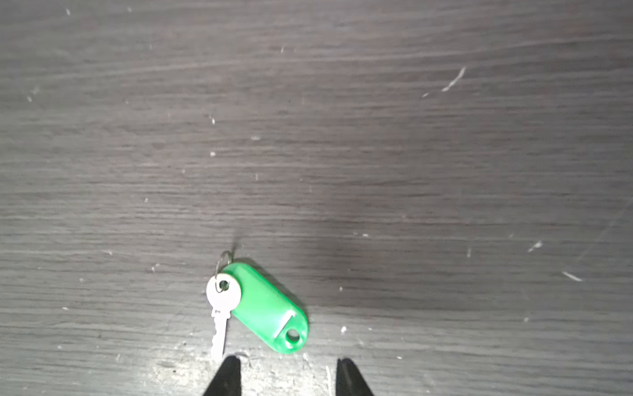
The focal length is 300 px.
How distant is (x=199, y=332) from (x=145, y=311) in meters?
0.029

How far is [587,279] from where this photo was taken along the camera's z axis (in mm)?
133

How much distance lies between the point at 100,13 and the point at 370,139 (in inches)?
5.63

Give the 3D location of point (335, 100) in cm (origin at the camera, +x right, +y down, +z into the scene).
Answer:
(0.8, -4.0, 13.6)

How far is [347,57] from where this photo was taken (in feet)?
0.443

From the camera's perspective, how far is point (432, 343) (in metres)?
0.135

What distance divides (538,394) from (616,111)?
0.112 m

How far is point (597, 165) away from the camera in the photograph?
0.433 feet

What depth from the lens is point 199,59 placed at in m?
0.138

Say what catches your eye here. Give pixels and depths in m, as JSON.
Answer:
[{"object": "keys", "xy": [257, 301], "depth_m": 0.135}]

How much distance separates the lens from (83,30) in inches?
5.49

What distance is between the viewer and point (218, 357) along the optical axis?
0.139 metres

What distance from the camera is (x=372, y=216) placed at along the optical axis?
5.34 inches

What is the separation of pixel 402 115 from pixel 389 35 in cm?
3.3

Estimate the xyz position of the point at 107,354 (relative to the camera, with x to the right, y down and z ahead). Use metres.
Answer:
(-0.106, 0.074, 0.142)
